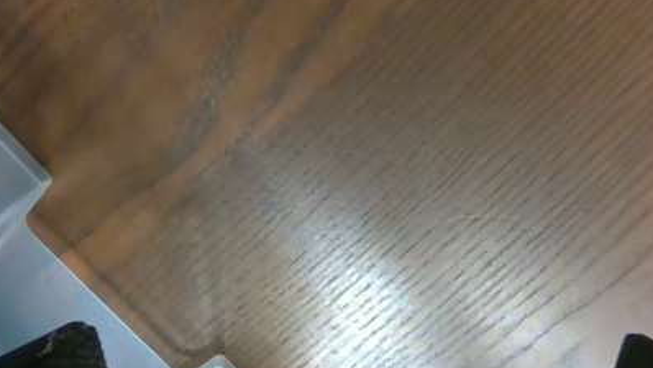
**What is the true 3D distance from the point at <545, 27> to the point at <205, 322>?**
The distance is about 18.7 cm.

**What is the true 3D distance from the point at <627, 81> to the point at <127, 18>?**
The distance is about 19.9 cm.

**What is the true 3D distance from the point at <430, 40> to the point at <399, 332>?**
The distance is about 13.0 cm.

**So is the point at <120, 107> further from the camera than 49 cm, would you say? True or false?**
false

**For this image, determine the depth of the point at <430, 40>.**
I'd say 20.4 cm.

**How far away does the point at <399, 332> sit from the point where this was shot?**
Approximately 24.4 cm.

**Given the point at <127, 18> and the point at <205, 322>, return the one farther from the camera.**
The point at <205, 322>, it's more distant.

